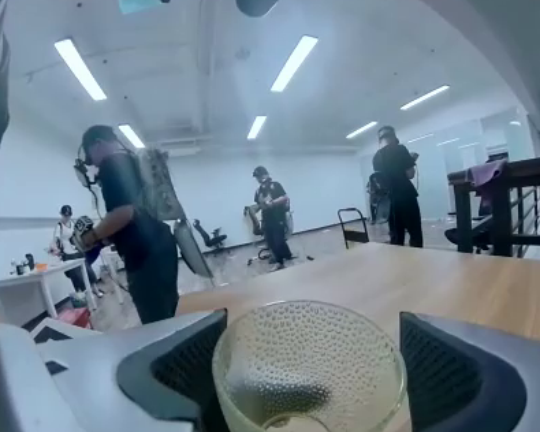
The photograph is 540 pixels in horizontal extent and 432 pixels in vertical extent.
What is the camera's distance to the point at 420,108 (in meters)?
4.209

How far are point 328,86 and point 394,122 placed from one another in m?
2.576

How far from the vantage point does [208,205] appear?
599.5cm

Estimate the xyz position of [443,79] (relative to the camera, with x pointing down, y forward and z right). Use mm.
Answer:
(-3259, 3197, 3872)

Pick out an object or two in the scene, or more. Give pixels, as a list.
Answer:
- cup (306, 397)

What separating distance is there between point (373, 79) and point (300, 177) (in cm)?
338.2

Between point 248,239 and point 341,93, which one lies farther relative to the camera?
point 248,239

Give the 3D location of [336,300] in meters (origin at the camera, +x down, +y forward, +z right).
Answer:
(0.206, 0.459, 0.156)

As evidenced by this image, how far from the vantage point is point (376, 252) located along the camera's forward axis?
0.740 meters

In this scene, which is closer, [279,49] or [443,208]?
[279,49]

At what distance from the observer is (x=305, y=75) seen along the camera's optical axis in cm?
364.0

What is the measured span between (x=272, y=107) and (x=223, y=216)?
3.279 m

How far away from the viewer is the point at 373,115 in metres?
5.232

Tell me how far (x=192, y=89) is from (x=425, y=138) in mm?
5659

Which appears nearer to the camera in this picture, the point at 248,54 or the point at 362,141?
the point at 248,54

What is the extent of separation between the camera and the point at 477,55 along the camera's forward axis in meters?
2.085

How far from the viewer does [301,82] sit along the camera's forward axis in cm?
386.3

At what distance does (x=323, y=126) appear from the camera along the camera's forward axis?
231.46 inches
